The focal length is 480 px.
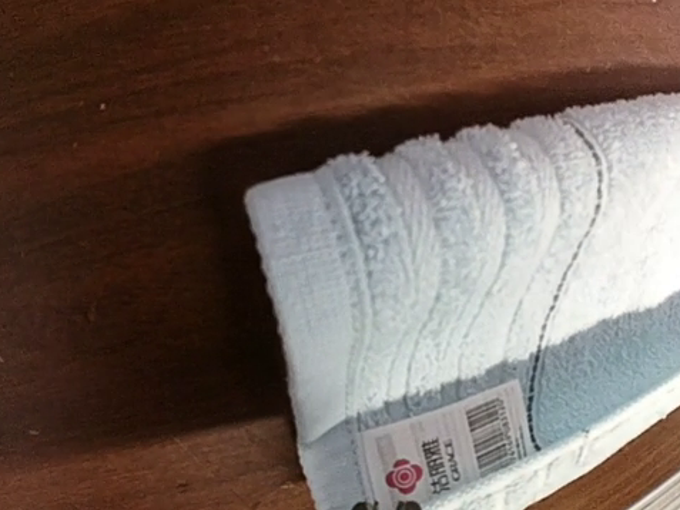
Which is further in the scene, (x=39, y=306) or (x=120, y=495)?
(x=120, y=495)

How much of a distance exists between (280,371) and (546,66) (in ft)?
0.31

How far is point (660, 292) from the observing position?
0.432 feet

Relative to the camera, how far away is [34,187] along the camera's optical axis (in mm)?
75

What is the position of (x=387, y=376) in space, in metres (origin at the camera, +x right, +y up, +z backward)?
(0.010, -0.026, -0.099)

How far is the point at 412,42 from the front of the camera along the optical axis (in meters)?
0.09

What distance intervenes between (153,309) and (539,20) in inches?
4.16

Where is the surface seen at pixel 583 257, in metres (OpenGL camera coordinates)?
(0.062, 0.000, -0.111)

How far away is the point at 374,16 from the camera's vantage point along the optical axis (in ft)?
0.28

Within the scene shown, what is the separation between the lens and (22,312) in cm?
8.1

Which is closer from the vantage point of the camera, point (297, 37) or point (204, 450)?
point (297, 37)

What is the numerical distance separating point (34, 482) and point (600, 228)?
15.7 centimetres

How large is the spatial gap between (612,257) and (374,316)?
7.3 cm

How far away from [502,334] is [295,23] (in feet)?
0.27

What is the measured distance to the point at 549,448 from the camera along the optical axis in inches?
4.76

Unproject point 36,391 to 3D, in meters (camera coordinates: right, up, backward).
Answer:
(-0.066, -0.028, -0.087)

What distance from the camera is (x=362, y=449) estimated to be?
0.10m

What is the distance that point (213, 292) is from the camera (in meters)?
0.09

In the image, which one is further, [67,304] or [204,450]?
[204,450]

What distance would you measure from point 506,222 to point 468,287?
0.051 feet

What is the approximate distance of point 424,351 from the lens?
3.94 inches
